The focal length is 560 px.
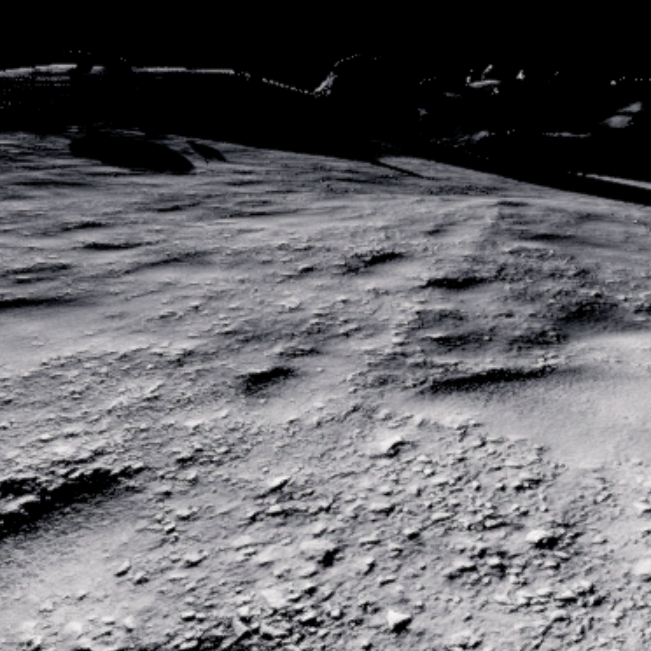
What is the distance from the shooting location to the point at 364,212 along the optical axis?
26.9 ft

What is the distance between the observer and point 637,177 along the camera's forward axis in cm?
5309

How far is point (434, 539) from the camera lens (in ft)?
6.71

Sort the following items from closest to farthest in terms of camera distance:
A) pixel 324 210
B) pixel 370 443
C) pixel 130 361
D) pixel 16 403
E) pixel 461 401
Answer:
pixel 370 443
pixel 461 401
pixel 16 403
pixel 130 361
pixel 324 210

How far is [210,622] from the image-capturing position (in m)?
1.82

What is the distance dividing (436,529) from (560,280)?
12.7 ft

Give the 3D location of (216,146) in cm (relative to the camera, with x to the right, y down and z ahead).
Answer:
(-274, -460, 1450)

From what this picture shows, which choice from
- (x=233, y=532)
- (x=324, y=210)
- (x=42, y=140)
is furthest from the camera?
(x=42, y=140)

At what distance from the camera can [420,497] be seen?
89.9 inches

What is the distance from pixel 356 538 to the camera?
2103 mm

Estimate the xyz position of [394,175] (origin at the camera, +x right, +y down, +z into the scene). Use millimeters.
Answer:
(1644, -3480, 12829)

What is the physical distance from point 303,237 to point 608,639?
576 centimetres

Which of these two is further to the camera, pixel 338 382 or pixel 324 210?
pixel 324 210

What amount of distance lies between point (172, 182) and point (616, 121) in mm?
66819

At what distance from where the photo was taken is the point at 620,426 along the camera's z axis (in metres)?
2.63

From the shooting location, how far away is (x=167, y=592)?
1.96 m

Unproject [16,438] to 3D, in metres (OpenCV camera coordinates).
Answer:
(-1.54, 0.57, 2.97)

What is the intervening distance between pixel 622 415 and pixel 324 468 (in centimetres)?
151

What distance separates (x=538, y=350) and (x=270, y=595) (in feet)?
8.67

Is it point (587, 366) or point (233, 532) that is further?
point (587, 366)

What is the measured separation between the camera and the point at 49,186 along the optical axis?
9.73 meters

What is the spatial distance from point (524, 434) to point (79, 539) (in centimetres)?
196
